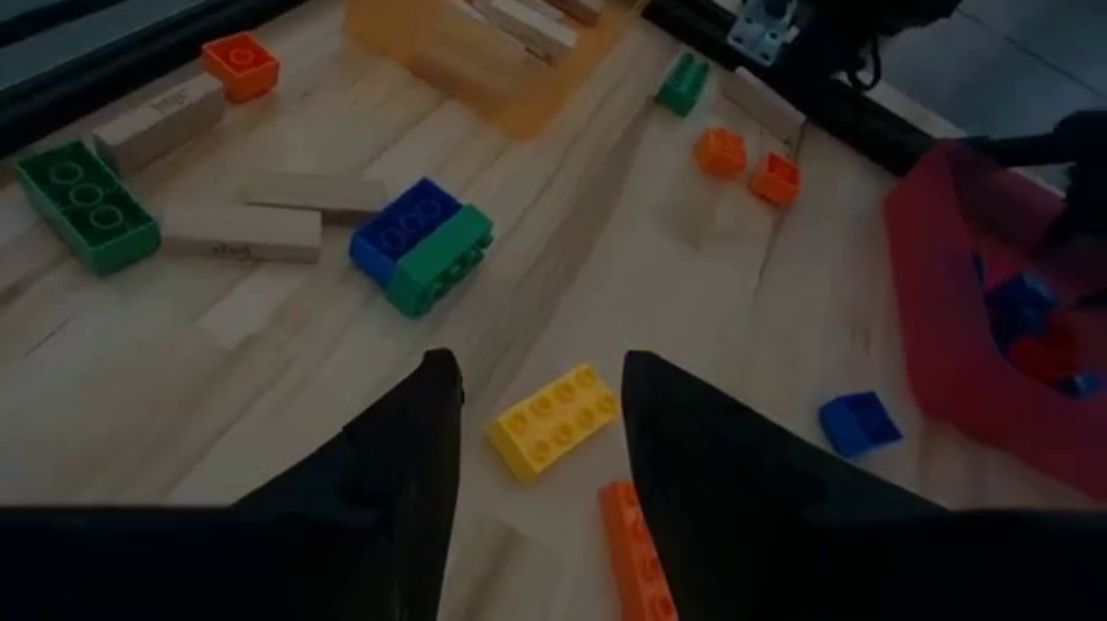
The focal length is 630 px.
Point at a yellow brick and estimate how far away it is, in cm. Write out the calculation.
Position in the image: (554, 418)
Edges: (534, 395), (572, 446)
Apparent size = √((572 - 534)² + (446 - 395)²) = 64 px
True size ≈ 3.0 cm
Depth = focal length · true size / apparent size = 630 · 3.0 / 64 = 29.5 cm
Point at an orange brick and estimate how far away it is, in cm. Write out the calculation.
Position in the image: (240, 60)
Edges: (221, 39), (263, 92)
Apparent size = √((263 - 221)² + (92 - 39)²) = 68 px
True size ≈ 3.9 cm
Depth = focal length · true size / apparent size = 630 · 3.9 / 68 = 36.1 cm
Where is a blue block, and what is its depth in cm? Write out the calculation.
Position in the image: (860, 428)
Edges: (827, 434), (885, 412)
Apparent size = √((885 - 827)² + (434 - 412)²) = 62 px
True size ≈ 3.6 cm
Depth = focal length · true size / apparent size = 630 · 3.6 / 62 = 36.6 cm
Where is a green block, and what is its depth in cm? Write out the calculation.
Position in the image: (76, 192)
Edges: (41, 153), (136, 260)
Apparent size = √((136 - 41)² + (260 - 153)²) = 143 px
True size ≈ 6.9 cm
Depth = focal length · true size / apparent size = 630 · 6.9 / 143 = 30.4 cm
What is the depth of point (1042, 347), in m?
0.438
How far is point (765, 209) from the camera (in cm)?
49.8
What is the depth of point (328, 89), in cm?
41.5
